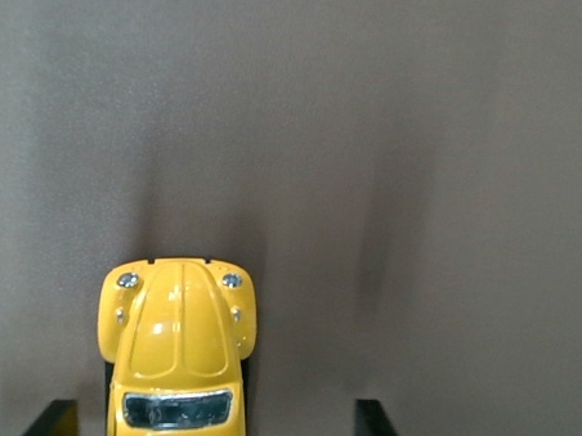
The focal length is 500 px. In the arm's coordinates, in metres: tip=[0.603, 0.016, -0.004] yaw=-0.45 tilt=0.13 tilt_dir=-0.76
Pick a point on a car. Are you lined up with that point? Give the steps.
Car: at (174, 398)
Going straight down, the gripper lands at: (217, 411)
Error right in the picture ≈ -0.012 m
Error up in the picture ≈ 0.022 m
Picture right, in the arm's axes = (cos(yaw), sin(yaw)) = (cos(-0.45), sin(-0.45)) = (0.900, -0.435)
Picture up, in the arm's axes = (-sin(yaw), cos(yaw)) = (0.435, 0.900)
Move = error right · picture right + error up · picture up = -0.012 · (0.900, -0.435) + 0.022 · (0.435, 0.900) = (-0.001, 0.025) m
New position = tip + move = (0.603, 0.016) + (-0.001, 0.025) = (0.602, 0.041) m
Distance to move = √((-0.001)² + 0.025²) = 0.025 m
Lined up (within 0.02 m)? 0.025 ≥ 0.02, so no
